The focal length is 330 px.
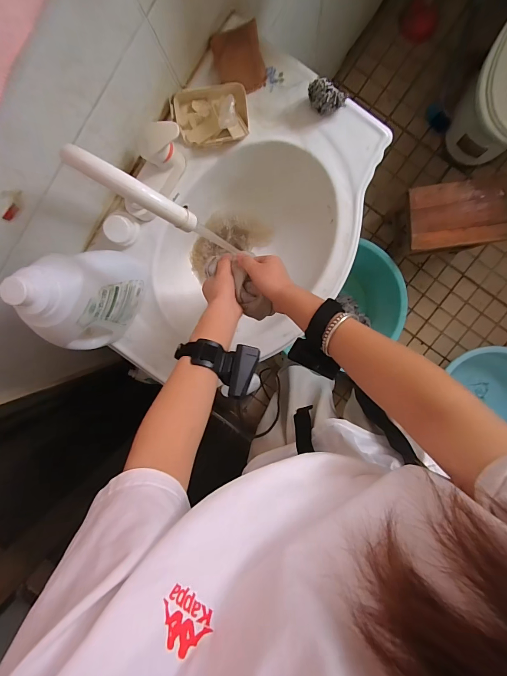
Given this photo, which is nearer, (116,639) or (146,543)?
(116,639)

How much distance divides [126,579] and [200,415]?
7.30 inches

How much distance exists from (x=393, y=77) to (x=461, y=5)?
0.30 meters

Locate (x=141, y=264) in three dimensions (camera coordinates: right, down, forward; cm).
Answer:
(-20.6, -13.6, 60.4)

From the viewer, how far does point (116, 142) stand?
0.52m

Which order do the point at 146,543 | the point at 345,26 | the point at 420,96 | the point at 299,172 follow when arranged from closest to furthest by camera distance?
the point at 146,543 → the point at 299,172 → the point at 345,26 → the point at 420,96

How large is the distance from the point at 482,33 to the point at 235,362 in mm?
1594

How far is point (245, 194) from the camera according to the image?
67.0 cm

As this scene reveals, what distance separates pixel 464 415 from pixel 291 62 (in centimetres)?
63.6

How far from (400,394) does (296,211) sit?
1.438ft

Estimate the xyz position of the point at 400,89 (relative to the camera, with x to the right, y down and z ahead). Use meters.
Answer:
(0.532, -0.903, 1.195)

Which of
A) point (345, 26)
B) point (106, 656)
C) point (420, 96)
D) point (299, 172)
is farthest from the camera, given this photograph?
point (420, 96)

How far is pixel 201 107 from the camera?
565 mm

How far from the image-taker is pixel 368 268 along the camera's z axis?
1.22 m

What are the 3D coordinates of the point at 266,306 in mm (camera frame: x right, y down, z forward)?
(19, -45, 479)

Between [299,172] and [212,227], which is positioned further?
[212,227]

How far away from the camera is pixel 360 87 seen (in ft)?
3.99

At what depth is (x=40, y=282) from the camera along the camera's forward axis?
1.251 feet

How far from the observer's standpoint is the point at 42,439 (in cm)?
68.9

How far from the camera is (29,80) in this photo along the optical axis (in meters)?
0.37

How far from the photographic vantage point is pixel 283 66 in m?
0.56

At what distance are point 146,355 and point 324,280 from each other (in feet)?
1.22

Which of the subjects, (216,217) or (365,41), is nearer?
(216,217)
